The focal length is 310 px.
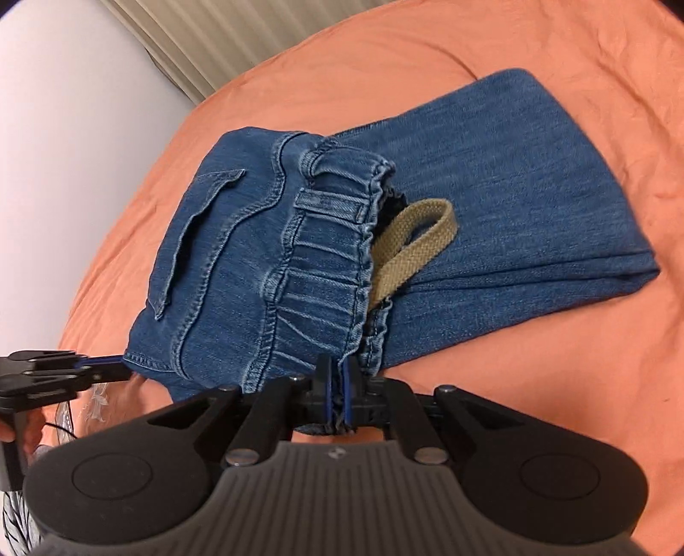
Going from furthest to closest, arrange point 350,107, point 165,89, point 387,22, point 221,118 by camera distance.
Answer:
point 165,89 > point 221,118 > point 387,22 > point 350,107

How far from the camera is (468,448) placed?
0.201 ft

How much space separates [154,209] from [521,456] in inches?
27.41

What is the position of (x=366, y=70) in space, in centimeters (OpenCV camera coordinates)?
(5.0, -35.7, 42.4)

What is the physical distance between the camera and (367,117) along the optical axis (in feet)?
1.14

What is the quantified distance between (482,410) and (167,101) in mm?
1862

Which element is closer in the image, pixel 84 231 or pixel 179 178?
pixel 179 178

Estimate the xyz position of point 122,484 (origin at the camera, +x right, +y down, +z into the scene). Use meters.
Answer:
(-0.039, 0.035, 0.041)

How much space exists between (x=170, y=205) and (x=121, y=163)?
91.8 cm

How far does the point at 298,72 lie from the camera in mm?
575

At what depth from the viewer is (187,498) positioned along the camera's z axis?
42 mm

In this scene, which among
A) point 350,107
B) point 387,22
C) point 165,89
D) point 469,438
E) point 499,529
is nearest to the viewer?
point 499,529

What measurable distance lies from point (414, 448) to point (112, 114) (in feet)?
5.36

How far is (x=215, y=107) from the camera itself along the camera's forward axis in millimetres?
773

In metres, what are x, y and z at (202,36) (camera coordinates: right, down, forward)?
(-0.654, -1.276, 1.105)

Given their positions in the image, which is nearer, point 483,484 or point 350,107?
point 483,484

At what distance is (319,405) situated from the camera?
9.3cm

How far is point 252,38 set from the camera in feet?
3.69

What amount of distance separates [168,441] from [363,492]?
41mm

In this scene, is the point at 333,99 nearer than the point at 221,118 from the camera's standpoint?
Yes

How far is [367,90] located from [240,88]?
1.890ft

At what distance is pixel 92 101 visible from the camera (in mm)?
913

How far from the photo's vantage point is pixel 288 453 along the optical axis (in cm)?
5.8
